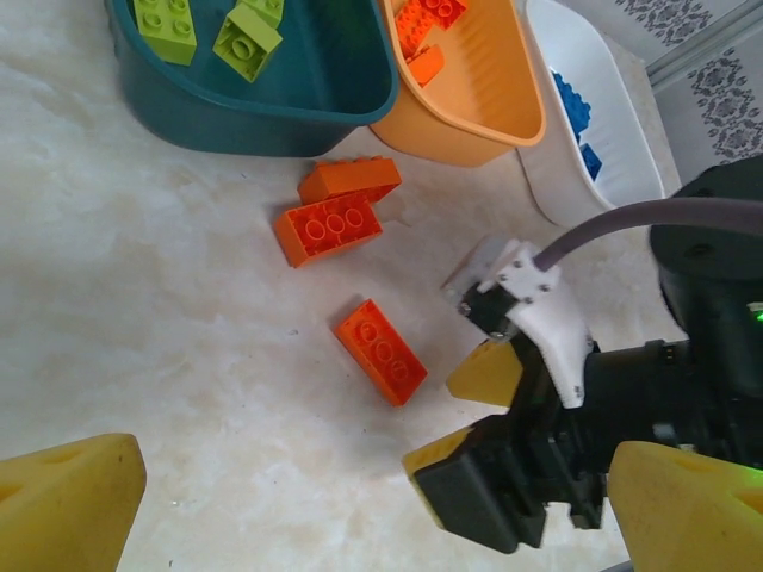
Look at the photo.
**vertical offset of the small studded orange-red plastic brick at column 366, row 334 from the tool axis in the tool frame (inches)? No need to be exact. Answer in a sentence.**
In the tool frame, the vertical correction needed to align with the small studded orange-red plastic brick at column 366, row 334 is 3 inches down.

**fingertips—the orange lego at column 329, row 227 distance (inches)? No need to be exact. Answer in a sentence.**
Right now, the orange lego at column 329, row 227 is 8 inches from the gripper tips.

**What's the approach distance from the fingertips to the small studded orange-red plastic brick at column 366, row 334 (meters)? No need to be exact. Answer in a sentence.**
Moving straight along its axis, the tool tip reaches the level of the small studded orange-red plastic brick at column 366, row 334 after 0.19 meters.

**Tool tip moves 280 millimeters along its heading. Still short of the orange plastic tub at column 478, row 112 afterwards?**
yes

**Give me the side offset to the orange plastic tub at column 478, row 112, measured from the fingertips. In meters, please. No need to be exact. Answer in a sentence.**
The horizontal offset in the image from the tool tip to the orange plastic tub at column 478, row 112 is 0.10 meters right.

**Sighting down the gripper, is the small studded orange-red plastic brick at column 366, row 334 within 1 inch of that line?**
no

